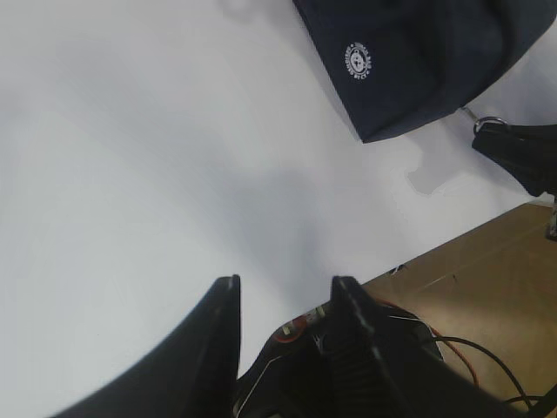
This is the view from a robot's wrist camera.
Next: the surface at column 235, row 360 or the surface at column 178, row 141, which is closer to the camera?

the surface at column 235, row 360

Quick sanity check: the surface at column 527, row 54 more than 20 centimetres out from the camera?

yes

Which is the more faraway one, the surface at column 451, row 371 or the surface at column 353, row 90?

the surface at column 353, row 90

